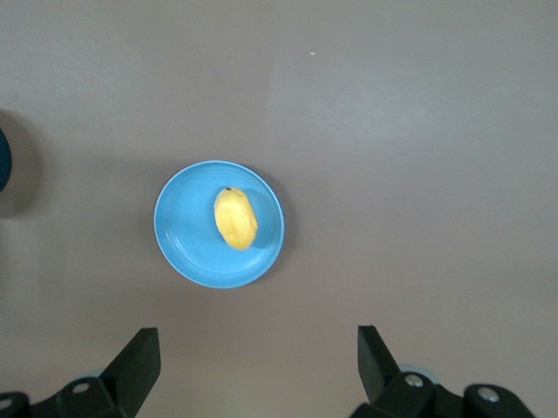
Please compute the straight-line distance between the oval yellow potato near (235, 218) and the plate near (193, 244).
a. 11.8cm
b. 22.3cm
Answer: a
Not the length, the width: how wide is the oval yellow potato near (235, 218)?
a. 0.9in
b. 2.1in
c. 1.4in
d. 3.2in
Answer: b
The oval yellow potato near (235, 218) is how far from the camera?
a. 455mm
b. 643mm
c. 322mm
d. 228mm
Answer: a
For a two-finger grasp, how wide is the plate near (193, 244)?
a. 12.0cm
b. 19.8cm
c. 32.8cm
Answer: b
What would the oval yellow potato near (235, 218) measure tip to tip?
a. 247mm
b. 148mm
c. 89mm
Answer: c
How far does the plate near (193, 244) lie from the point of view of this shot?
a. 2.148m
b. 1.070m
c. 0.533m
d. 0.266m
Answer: c
